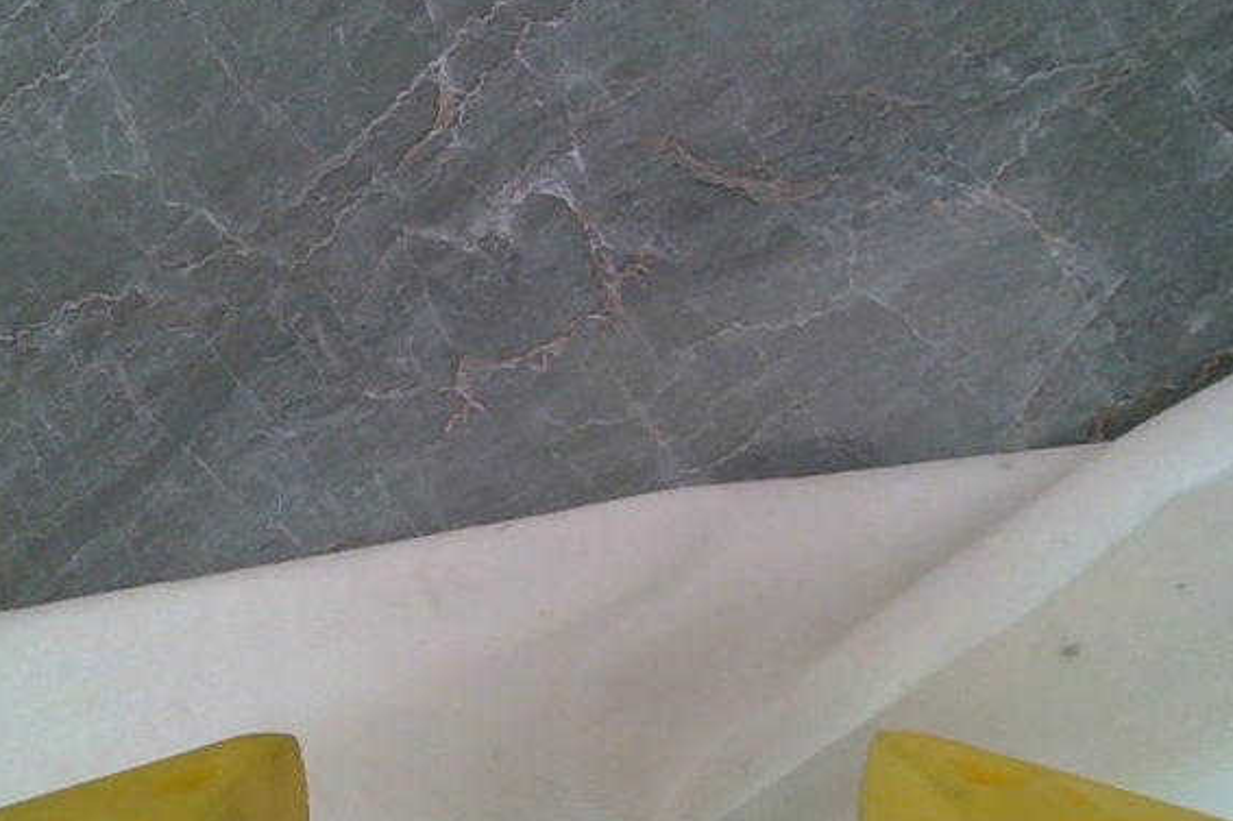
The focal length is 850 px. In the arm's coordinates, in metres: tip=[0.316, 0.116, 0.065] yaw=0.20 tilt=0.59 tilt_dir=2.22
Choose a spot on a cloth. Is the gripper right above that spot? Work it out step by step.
Cloth: at (582, 726)
Going straight down, the gripper lands at: (664, 686)
Error right in the image ≈ -0.014 m
Error up in the image ≈ -0.007 m
Image right, in the arm's axes = (cos(yaw), sin(yaw)) = (cos(0.20), sin(0.20)) = (0.980, 0.199)
Image up, in the arm's axes = (-sin(yaw), cos(yaw)) = (-0.199, 0.980)
Move = error right · image right + error up · image up = -0.014 · (0.980, 0.199) + (-0.007) · (-0.199, 0.980) = (-0.012, -0.010) m
Target = tip + move = (0.316, 0.116) + (-0.012, -0.010) = (0.304, 0.106) m
Distance to move = √((-0.012)² + (-0.010)²) = 0.016 m
Lined up (within 0.02 m)? 0.016 < 0.02, so yes
